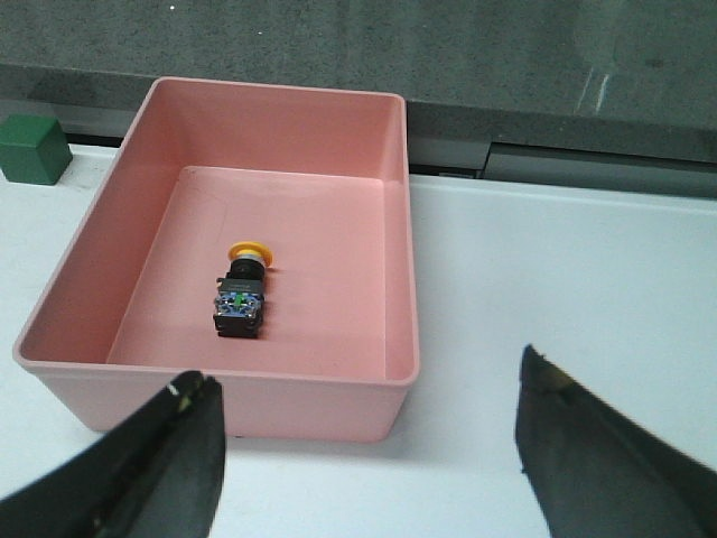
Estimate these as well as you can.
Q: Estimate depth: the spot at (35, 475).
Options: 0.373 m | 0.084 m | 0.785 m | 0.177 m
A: 0.373 m
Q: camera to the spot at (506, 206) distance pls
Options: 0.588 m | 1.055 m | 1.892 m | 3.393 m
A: 0.588 m
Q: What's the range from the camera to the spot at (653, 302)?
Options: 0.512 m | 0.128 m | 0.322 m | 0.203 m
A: 0.512 m
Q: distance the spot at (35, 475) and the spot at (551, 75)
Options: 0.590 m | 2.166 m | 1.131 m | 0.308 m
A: 0.590 m
